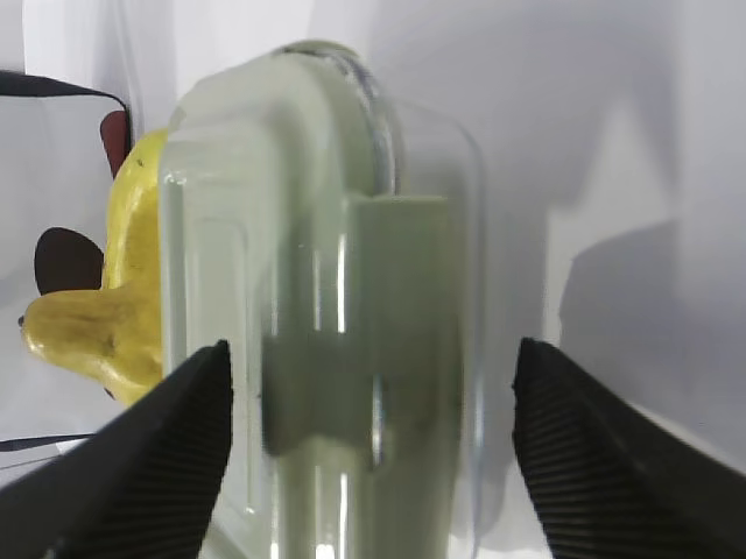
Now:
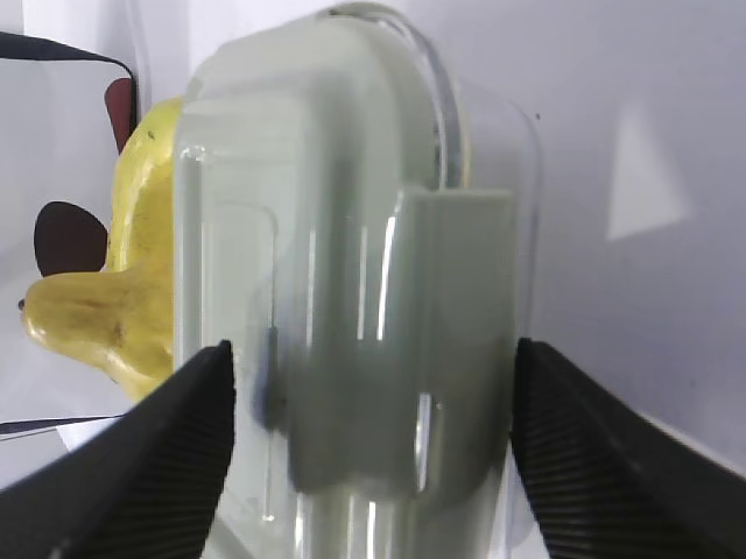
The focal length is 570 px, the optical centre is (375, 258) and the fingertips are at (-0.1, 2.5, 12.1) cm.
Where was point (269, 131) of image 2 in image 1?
[236, 155]
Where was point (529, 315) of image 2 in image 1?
[483, 312]
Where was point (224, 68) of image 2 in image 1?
[199, 102]
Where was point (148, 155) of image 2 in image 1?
[138, 181]
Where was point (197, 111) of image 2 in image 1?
[178, 140]
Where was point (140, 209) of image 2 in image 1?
[132, 231]
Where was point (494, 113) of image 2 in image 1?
[435, 129]
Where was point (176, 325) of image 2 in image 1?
[164, 335]
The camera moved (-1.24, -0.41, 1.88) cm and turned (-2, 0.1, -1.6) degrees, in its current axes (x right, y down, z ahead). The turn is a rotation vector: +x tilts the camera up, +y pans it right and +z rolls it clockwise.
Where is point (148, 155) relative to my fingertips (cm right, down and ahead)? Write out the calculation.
Match in image 1: (138, 181)
Lens distortion: small
With the camera's turn undone = (138, 181) rotated by (2, -0.1, 1.6) degrees = (138, 154)
Disparity in x = 138 − 148 = -10 px
Pixels from centre = 138 − 375 = -237 px
Depth = (focal length × move right − pixels from centre × move ahead) ÷ disparity = (570 × (-1.24) − (-237) × 1.88) ÷ (-10) = (-706.8 − (-445.56)) ÷ (-10) = -261.24 ÷ (-10) = 26.1 cm
Right of the camera = (x − centre x) × depth ÷ focal length = (148 − 375) × 26.1 ÷ 570 = -10.4 cm
Down from the camera = (y − centre y) × depth ÷ focal length = (155 − 258) × 26.1 ÷ 570 = -4.7 cm
From the fingertips = (right, down, depth) − fingertips = (-10.4, -4.7, 26.1) − (-0.1, 2.5, 12.1) = (-10.3, -7.2, 14.0) cm
Between the fingers? no
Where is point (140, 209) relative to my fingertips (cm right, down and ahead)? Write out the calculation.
Match in image 1: (132, 231)
Lens distortion: small
With the camera's turn undone = (132, 231) rotated by (2, -0.1, 1.6) degrees = (131, 204)
Disparity in x = 131 − 140 = -9 px, too small to triangulate
Depth ≈ 27.4 cm
Right of the camera = (x − centre x) × depth ÷ focal length = (140 − 375) × 27.4 ÷ 570 = -11.3 cm
Down from the camera = (y − centre y) × depth ÷ focal length = (209 − 258) × 27.4 ÷ 570 = -2.4 cm
From the fingertips = (right, down, depth) − fingertips = (-11.3, -2.4, 27.4) − (-0.1, 2.5, 12.1) = (-11.2, -4.9, 15.3) cm
Between the fingers? no
